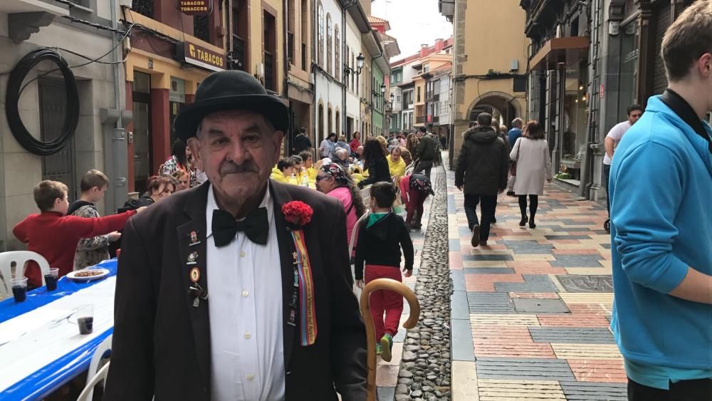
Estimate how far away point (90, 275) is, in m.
3.840
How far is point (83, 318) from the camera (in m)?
2.826
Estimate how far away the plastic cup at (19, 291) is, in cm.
333.6
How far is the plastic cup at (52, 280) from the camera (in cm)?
360.0
